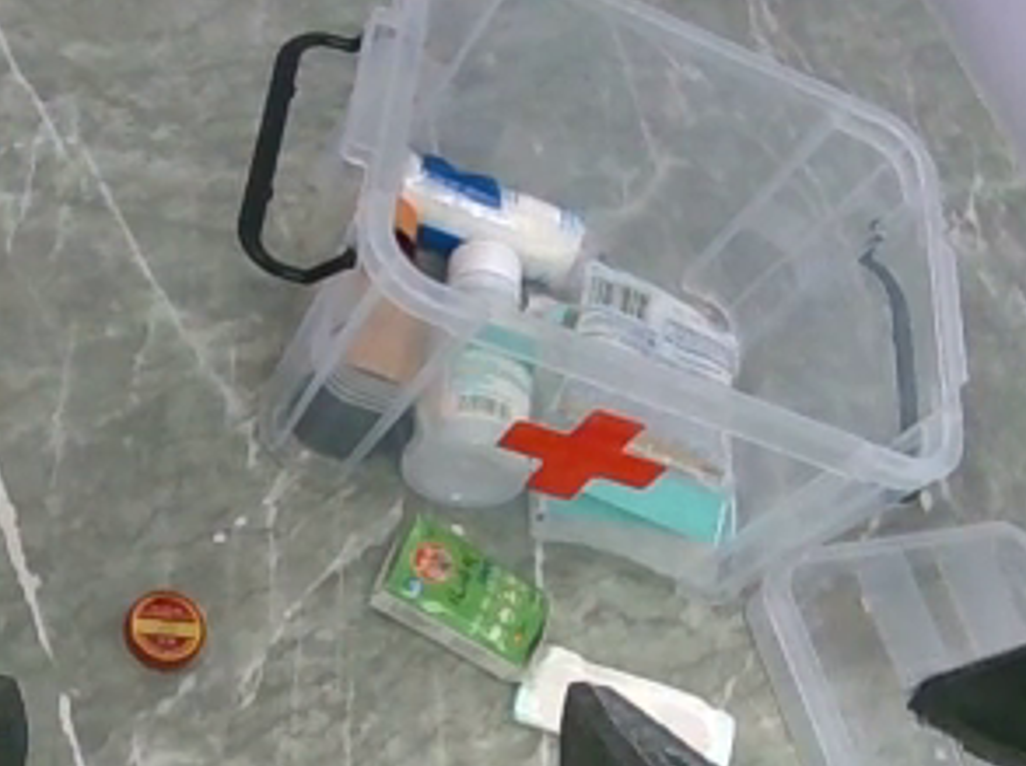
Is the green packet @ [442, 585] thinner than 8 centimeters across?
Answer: Yes.
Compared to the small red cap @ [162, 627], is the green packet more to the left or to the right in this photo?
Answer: Right.
